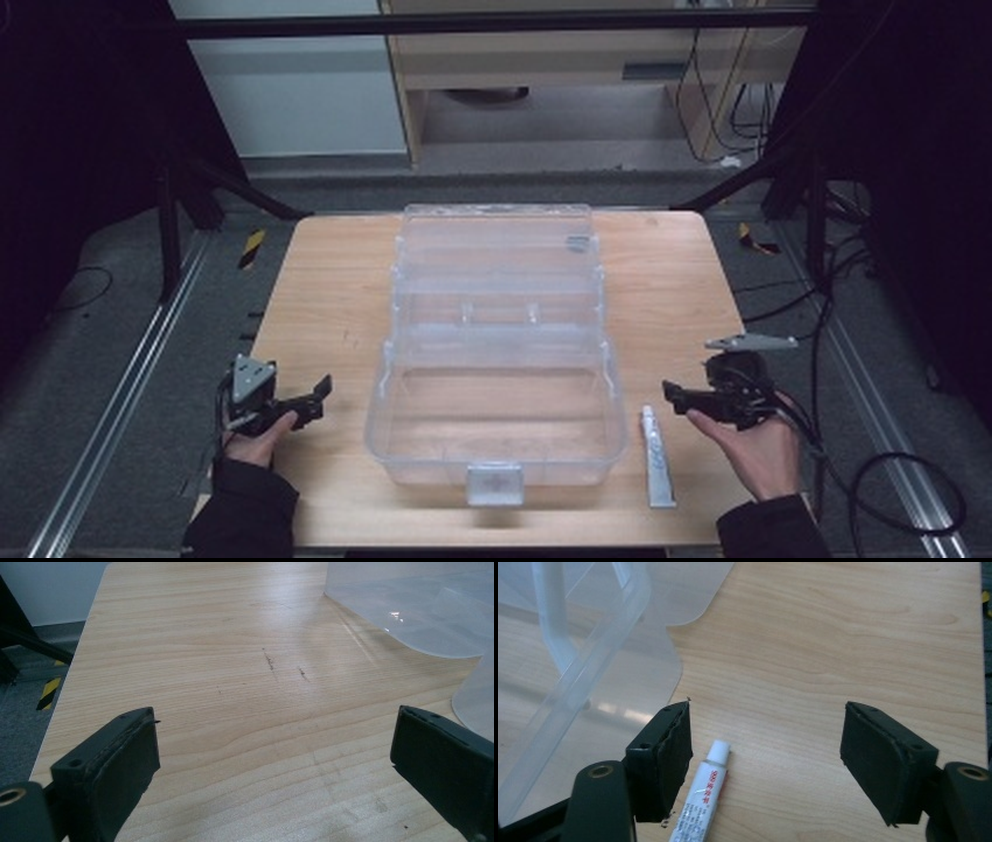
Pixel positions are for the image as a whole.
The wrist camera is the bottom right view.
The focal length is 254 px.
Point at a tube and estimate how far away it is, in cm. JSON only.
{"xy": [698, 799], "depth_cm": 17.2}
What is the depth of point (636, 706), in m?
0.218
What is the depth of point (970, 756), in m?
0.190
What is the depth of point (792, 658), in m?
0.229
